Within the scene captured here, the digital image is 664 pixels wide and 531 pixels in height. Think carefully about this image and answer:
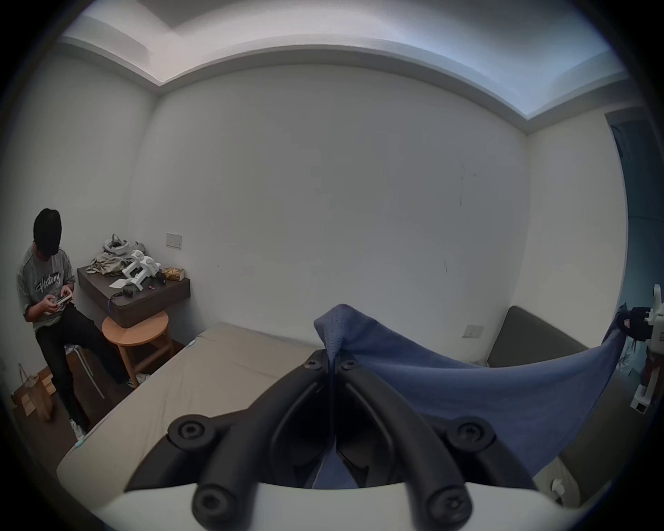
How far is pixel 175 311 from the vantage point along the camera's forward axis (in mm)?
1212

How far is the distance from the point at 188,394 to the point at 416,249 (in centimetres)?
129.8

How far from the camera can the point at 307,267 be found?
1.069 metres

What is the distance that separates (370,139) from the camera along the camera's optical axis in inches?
36.36

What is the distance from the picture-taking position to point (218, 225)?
1.071 meters

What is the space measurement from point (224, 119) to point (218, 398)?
5.218 ft

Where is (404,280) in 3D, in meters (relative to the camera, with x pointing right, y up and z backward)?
(0.399, -0.080, -1.038)

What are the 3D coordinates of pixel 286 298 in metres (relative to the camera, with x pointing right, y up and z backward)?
(-0.264, -0.186, -1.111)

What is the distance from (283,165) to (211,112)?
0.797m

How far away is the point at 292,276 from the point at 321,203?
43.1cm

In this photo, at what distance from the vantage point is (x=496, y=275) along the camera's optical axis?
97.8cm

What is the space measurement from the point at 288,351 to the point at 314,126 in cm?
129.6

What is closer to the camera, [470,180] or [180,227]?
[470,180]

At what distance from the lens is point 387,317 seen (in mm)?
1081

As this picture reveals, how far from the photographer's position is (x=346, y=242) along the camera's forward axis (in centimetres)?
103.1

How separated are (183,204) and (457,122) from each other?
6.163 ft

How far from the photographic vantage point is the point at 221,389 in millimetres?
647

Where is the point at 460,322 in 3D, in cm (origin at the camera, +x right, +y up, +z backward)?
(81.9, -35.9, -105.2)

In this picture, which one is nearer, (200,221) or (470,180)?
(470,180)

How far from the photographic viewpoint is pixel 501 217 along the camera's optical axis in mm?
913
